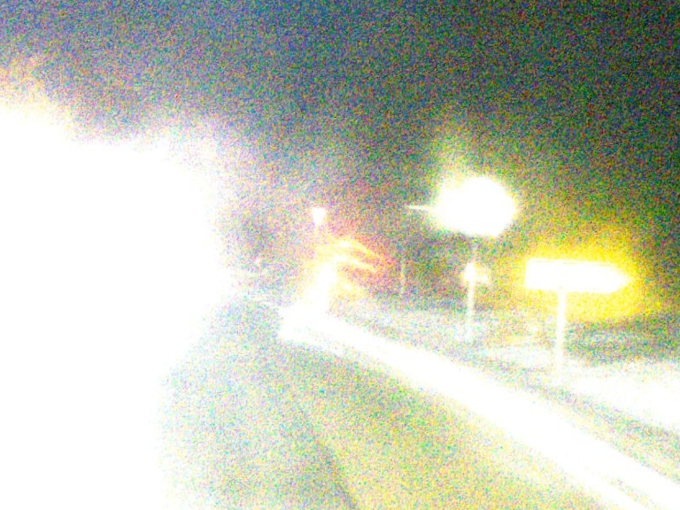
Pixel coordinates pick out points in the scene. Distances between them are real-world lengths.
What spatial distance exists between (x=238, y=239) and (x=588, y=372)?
55.1 metres

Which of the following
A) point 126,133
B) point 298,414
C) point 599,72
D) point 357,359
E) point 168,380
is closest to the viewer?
point 298,414

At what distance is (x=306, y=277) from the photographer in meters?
33.3

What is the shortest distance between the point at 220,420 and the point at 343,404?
6.59ft

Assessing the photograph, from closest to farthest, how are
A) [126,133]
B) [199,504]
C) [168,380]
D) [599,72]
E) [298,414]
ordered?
[199,504] → [298,414] → [168,380] → [599,72] → [126,133]

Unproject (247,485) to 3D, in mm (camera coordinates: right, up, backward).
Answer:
(-617, -1475, -9580)

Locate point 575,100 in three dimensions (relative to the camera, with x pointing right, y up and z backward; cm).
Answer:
(424, 267, -2587)

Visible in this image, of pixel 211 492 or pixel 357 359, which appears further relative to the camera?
pixel 357 359

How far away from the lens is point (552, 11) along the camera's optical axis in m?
25.9

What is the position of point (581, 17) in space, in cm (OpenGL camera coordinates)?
(389, 366, -2309)

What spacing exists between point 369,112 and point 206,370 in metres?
6.49

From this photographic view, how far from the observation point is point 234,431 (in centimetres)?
1228

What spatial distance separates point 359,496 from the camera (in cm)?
902

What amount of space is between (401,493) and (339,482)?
417 millimetres

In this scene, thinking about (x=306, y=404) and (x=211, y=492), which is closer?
(x=211, y=492)

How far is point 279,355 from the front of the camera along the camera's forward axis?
21116 mm

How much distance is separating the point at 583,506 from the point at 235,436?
394cm

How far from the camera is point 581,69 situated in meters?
25.4

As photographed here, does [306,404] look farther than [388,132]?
No

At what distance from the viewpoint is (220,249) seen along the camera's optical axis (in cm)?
7742

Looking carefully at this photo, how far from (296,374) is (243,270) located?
59.8m

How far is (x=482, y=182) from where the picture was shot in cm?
2344

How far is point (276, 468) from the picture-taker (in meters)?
10.1
